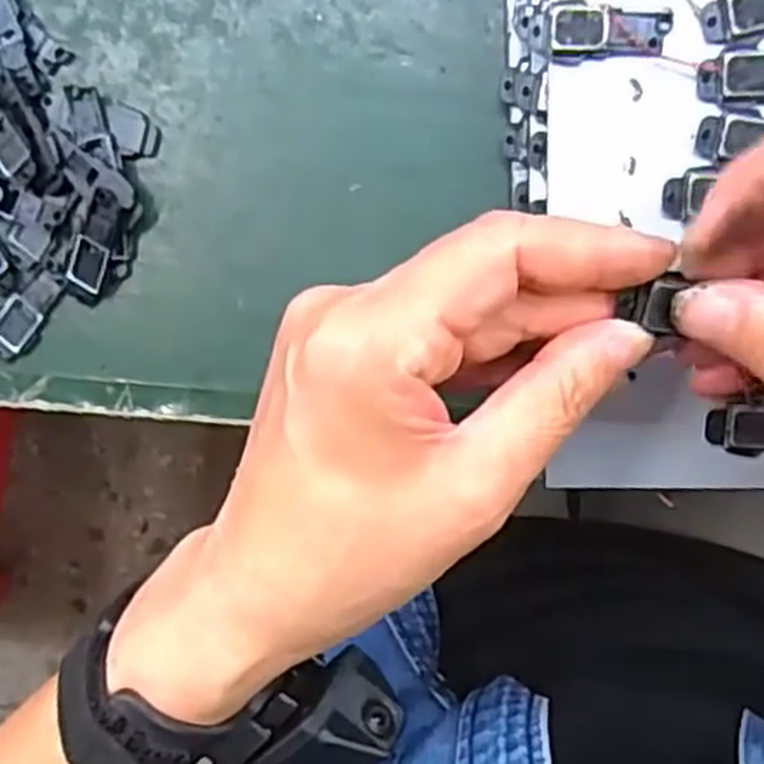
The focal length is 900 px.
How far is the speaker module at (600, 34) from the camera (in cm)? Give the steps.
Edges: (531, 31), (670, 31)
True size ~ 4.1 cm
Size in pixels = 670 - 531 = 139 px
Depth = focal length * true size / size in pixels = 900 * 4.1 / 139 = 26.5 cm
